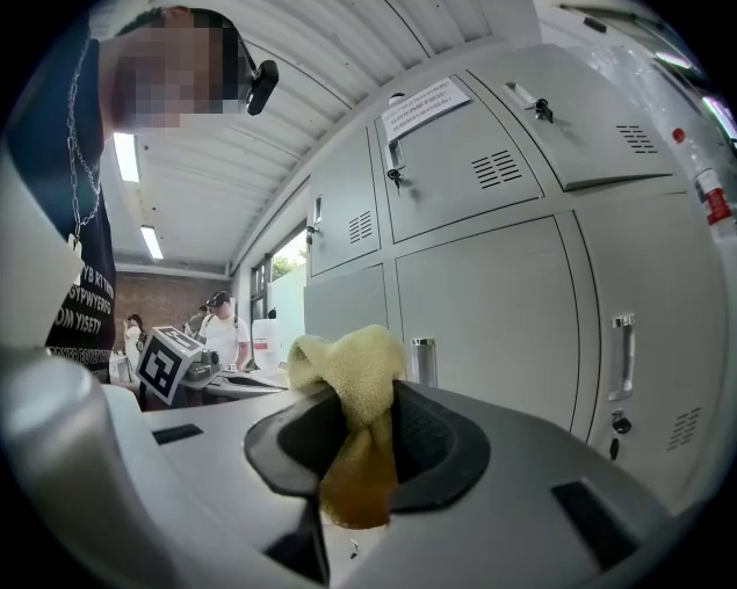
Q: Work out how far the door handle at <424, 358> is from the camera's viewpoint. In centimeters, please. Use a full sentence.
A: From the viewpoint of this photo, the door handle at <424, 358> is 27.4 cm away.
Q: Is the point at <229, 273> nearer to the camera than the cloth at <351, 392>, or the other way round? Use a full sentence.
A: Looking at the cloth at <351, 392> and the point at <229, 273>, what sits nearer the lens is the cloth at <351, 392>.
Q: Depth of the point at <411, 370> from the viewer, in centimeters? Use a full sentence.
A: From the lens, the point at <411, 370> is about 28.7 cm away.
